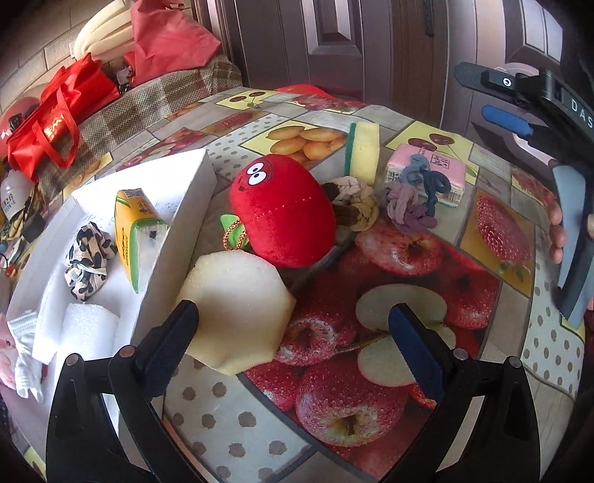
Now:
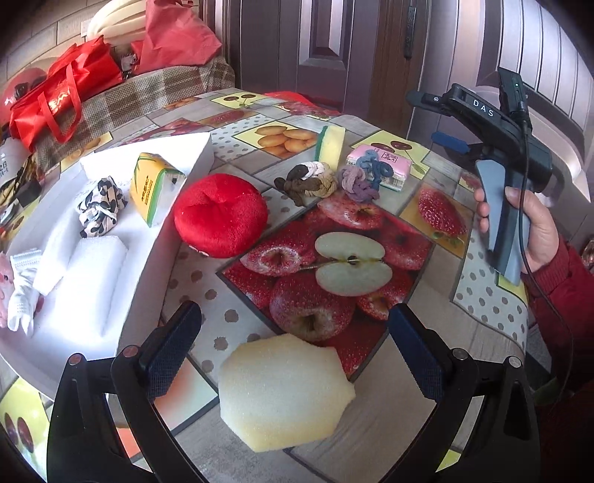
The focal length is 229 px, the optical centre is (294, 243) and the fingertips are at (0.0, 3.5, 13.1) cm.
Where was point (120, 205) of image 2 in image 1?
[109, 253]
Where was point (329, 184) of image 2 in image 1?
[369, 211]
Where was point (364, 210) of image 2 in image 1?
[416, 243]
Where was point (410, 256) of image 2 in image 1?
[476, 307]
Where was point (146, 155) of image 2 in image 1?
[123, 196]
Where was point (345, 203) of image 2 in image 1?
[390, 234]
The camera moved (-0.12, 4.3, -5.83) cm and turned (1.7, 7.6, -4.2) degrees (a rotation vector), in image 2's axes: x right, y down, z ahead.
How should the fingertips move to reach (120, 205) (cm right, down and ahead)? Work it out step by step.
In image 1: (109, 253)
Lens distortion: too large to triangulate
Estimated depth ~ 19.8 cm
Right of the camera ~ -19.2 cm
Down from the camera ~ -4.2 cm
From the fingertips = (right, down, depth) - fingertips = (-19.2, -4.2, 19.8) - (0.0, 3.5, 13.1) = (-19.2, -7.7, 6.7) cm
Would closing now pinch that exact spot? no
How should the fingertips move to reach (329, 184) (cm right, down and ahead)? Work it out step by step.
In image 1: (369, 211)
Lens distortion: small
Without the rotation = (369, 211) rotated by (-1.7, -7.6, 4.2) degrees = (338, 223)
Parallax in y = 223 - 184 = 39 px
Pixels from centre = 223 - 243 = -20 px
Depth = (focal length * move down - pixels from centre * move ahead) / parallax = (229 * 4.3 - (-20) * (-5.83)) / 39 = (984.7 - 116.6) / 39 = 868.1 / 39 = 22.3 cm
Right of the camera ~ 3.5 cm
Down from the camera ~ -5.9 cm
From the fingertips = (right, down, depth) - fingertips = (3.5, -5.9, 22.3) - (0.0, 3.5, 13.1) = (3.5, -9.4, 9.2) cm
Would closing now pinch that exact spot? no
